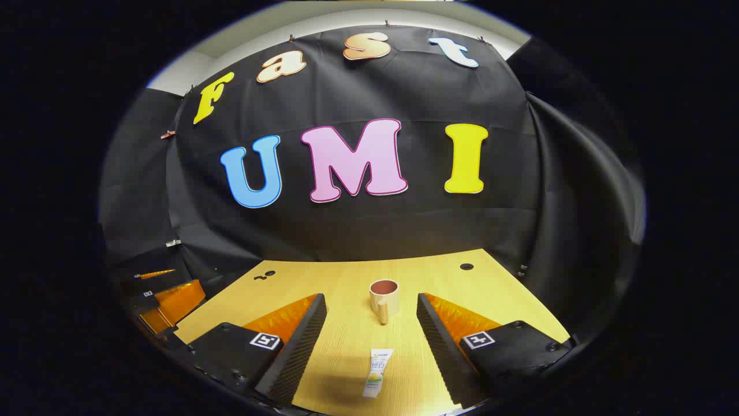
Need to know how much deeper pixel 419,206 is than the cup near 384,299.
27.3 centimeters
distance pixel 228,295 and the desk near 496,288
97.4 centimeters
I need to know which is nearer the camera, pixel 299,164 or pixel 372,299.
pixel 372,299
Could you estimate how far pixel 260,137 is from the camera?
57.7 centimeters
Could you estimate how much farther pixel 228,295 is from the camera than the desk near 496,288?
7.1 centimeters
